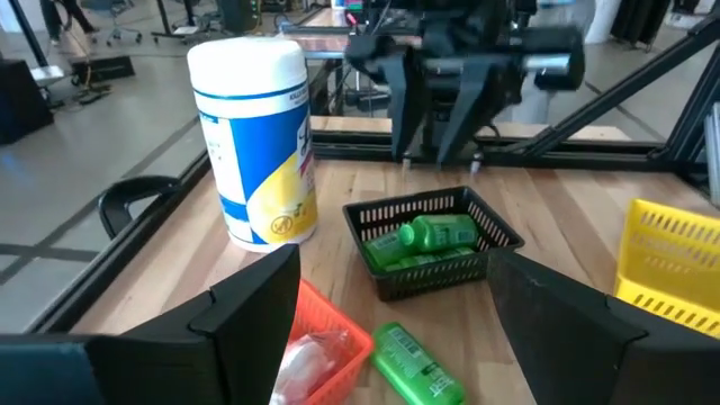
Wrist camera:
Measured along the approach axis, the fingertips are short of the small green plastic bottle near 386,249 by 0.243 m.
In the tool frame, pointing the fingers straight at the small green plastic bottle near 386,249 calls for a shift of 0.013 m right and 0.116 m down.
